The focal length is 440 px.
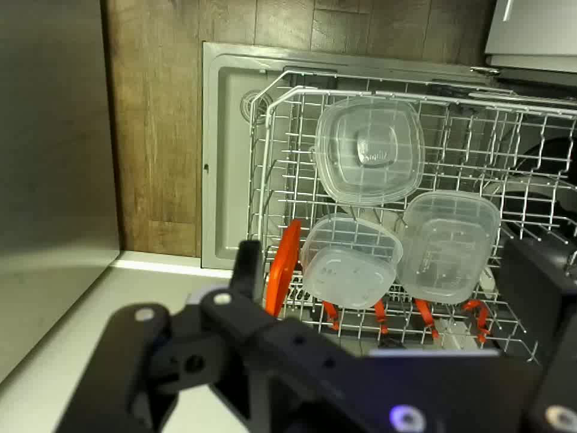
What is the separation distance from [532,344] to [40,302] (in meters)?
1.001

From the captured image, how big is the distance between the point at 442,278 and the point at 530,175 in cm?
23.3

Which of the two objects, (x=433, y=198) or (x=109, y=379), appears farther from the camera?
(x=433, y=198)

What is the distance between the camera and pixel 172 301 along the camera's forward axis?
1201mm

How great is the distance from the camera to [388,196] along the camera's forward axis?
71.5cm

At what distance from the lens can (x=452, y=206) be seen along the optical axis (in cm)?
69.3

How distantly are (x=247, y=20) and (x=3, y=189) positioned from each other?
71.6 cm

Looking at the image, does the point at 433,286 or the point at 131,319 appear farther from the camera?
the point at 433,286

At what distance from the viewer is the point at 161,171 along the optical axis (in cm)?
133.1

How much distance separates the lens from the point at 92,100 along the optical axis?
114.3 centimetres

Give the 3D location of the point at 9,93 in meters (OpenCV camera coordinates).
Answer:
(-0.501, -0.221, 0.808)

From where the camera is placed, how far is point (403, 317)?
87.5 cm

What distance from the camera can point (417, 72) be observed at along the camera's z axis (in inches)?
41.03

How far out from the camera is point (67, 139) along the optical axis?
1.019m

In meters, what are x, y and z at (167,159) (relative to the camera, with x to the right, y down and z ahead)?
(-0.358, -0.168, 1.316)

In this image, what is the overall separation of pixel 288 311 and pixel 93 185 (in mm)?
639

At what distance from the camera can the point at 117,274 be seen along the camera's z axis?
129.5 cm

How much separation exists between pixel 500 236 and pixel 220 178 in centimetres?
67.6

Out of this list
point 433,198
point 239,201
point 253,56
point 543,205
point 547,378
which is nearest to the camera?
point 547,378

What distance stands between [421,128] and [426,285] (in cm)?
26.5

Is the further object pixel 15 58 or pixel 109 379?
pixel 15 58

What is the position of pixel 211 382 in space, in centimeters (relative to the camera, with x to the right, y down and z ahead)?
(-2.0, 4.4, 11.8)

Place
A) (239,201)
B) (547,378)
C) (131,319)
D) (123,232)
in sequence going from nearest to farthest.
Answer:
1. (547,378)
2. (131,319)
3. (239,201)
4. (123,232)
